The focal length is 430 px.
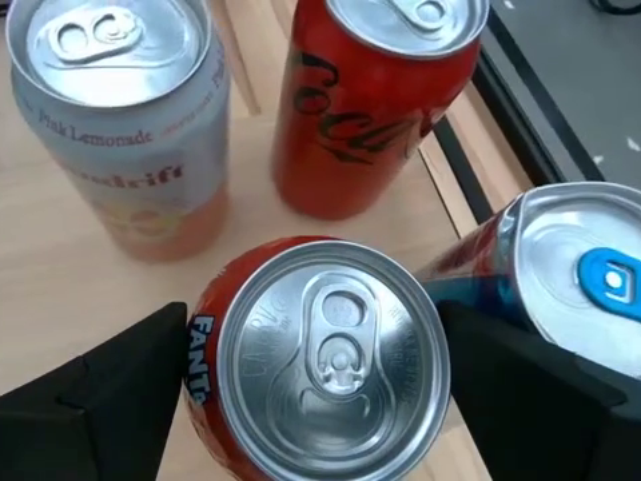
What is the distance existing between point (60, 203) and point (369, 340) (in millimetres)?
189

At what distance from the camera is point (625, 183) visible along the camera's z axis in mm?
1583

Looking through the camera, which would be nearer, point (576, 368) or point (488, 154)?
point (576, 368)

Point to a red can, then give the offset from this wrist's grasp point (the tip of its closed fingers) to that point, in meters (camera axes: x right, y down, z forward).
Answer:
[367, 94], offset (0.015, -0.066, 0.031)

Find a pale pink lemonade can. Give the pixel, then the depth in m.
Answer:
[114, 112], 0.109 m

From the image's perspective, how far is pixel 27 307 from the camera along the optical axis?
0.191 meters

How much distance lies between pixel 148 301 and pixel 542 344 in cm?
17.5

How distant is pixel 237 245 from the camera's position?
22.2 cm

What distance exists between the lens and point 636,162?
161.9 cm

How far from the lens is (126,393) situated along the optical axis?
0.223 feet

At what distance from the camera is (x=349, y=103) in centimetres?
14.5

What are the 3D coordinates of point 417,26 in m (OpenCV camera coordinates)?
(0.029, -0.065, 0.134)

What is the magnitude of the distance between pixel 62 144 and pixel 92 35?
3.1 cm

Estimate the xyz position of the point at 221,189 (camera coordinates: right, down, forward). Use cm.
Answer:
(-4.1, -2.1, 17.5)

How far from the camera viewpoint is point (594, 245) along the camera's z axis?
0.107m

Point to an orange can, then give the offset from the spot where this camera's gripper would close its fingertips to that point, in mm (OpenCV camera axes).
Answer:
(317, 361), offset (0, 6, -19)

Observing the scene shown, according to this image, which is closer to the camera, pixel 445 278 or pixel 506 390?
pixel 506 390

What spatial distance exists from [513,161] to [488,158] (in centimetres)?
2.8

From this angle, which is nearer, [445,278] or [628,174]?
[445,278]

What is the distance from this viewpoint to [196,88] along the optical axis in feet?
0.393
